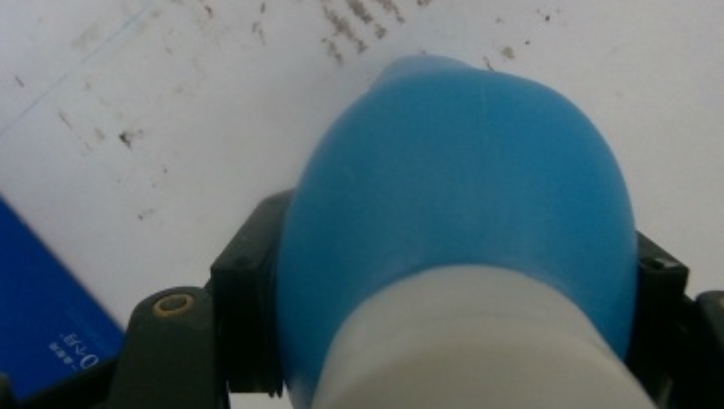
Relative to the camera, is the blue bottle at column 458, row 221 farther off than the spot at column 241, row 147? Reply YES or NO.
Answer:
NO.
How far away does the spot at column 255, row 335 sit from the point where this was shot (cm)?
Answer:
Approx. 7.8 cm.
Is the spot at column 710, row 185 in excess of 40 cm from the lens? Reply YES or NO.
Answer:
NO.
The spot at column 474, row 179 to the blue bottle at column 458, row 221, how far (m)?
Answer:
Approx. 0.007 m.
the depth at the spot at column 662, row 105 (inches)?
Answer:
Approx. 7.8 in.
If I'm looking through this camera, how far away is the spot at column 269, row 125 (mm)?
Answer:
Approx. 219 mm.
